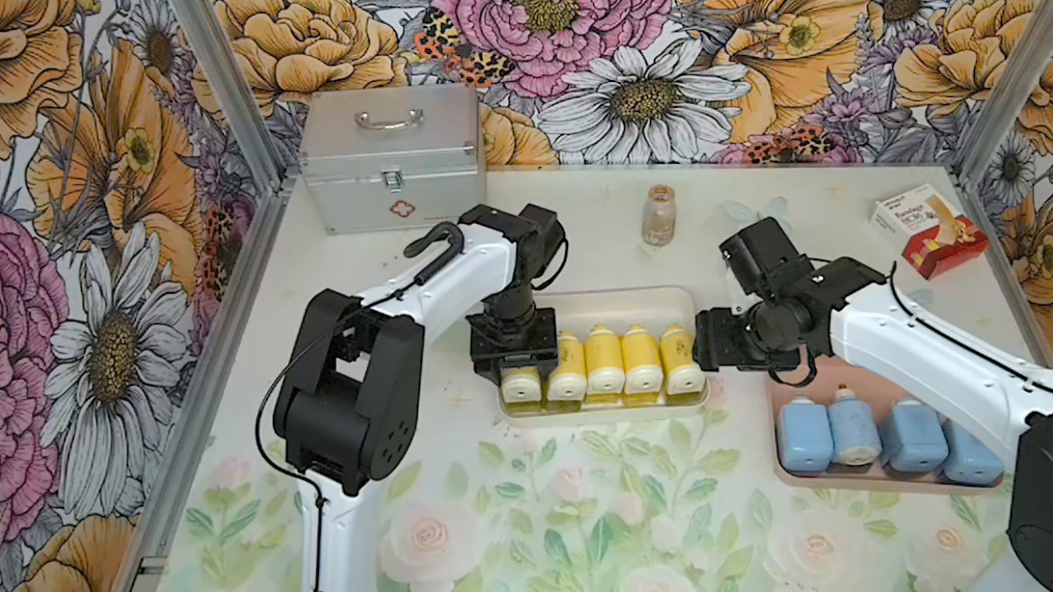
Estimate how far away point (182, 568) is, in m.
0.838
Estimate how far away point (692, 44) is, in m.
1.095
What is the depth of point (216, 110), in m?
1.114
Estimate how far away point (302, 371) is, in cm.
55.4
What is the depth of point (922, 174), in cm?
126.2
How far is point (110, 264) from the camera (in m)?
0.860
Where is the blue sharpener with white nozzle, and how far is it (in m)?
(854, 434), 0.846 m
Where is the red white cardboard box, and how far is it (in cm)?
(937, 240), 109.3 cm
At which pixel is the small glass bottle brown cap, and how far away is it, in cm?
(659, 227), 111.8 cm
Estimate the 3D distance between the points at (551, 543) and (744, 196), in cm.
63.5
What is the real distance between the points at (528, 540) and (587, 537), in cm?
6.9
